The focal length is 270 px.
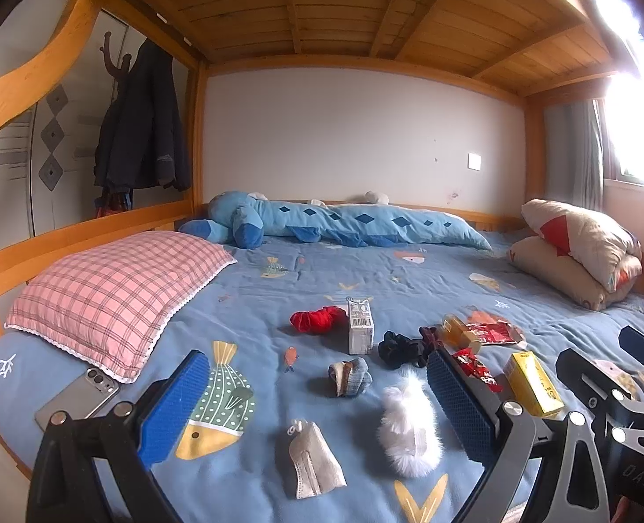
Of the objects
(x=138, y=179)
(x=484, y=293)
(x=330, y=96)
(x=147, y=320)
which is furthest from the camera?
(x=330, y=96)

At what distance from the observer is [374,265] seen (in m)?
0.94

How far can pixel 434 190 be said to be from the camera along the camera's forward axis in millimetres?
1381

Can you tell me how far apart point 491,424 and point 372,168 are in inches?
55.72

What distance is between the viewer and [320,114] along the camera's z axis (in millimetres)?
1271

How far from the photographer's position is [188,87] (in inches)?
42.69

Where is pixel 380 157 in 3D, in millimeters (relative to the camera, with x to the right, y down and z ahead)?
(310, -552, 1335)

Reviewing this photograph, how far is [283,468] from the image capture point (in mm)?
214

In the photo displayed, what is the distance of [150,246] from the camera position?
23.81 inches

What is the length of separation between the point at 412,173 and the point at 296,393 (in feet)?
4.35

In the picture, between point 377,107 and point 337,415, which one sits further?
point 377,107

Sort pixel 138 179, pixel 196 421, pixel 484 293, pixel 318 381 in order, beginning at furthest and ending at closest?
pixel 138 179 → pixel 484 293 → pixel 318 381 → pixel 196 421

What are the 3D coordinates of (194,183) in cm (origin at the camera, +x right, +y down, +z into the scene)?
(-65.5, -41.1, 125.6)

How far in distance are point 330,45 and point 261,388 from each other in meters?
1.45

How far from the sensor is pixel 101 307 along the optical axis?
0.33 metres

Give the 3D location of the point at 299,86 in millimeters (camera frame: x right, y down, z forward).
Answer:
(-113, -932, 1222)

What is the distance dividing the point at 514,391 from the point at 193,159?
4.945 ft

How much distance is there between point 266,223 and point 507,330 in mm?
1027

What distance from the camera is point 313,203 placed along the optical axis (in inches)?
50.60

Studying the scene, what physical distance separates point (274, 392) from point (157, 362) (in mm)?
187

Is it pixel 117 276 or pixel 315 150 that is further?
pixel 315 150

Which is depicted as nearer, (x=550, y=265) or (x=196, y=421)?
(x=196, y=421)

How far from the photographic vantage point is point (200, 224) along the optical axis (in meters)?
1.07
